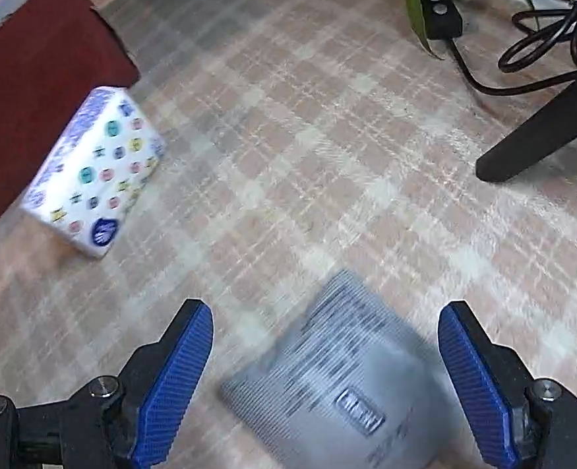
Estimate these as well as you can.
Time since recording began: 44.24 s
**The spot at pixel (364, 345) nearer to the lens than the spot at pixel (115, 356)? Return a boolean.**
True

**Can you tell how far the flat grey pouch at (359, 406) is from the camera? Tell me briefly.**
The z-distance from the camera to the flat grey pouch at (359, 406) is 133 mm.

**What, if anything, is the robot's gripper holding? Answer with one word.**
Nothing

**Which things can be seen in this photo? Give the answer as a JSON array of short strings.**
["gripper fingers", "flat grey packet", "white block with colourful dots", "dark red object", "black cable", "green and black object", "black leg or bar", "checked surface"]

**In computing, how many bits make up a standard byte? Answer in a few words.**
Eight bits

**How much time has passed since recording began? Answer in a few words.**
44.24 seconds

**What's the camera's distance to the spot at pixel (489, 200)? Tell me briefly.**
The spot at pixel (489, 200) has a depth from the camera of 152 mm.

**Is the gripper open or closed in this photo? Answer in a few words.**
It is open

